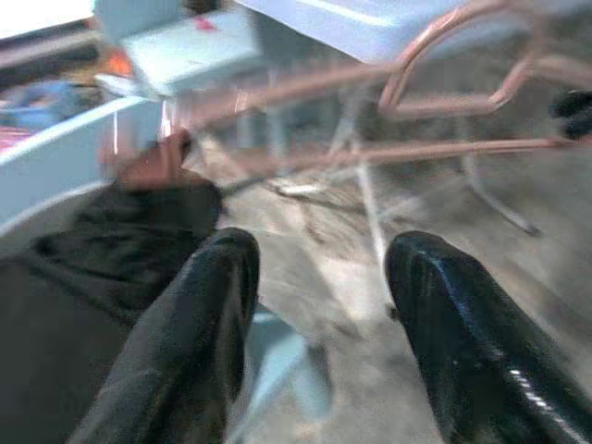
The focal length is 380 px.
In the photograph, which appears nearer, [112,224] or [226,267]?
[226,267]

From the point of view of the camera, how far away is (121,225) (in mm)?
390

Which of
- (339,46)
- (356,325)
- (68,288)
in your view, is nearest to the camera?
(68,288)

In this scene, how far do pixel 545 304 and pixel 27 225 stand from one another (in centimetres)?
106.1

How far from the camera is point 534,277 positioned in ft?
3.215

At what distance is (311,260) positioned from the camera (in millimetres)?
1115

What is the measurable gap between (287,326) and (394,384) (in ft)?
1.134

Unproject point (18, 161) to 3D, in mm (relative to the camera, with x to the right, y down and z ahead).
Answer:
(-347, -73, 465)

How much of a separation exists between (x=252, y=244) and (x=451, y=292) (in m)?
0.048

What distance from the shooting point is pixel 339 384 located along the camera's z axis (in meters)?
0.857

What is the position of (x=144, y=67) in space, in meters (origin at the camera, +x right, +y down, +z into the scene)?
(-0.466, -0.465, 1.137)

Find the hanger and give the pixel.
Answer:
(417, 83)

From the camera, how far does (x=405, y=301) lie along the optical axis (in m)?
0.089

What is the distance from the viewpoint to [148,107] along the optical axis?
1.811ft

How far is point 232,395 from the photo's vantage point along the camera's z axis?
0.227 feet

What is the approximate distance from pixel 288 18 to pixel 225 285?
55.0cm

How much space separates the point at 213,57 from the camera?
43.91 inches

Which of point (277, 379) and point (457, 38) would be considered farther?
point (277, 379)
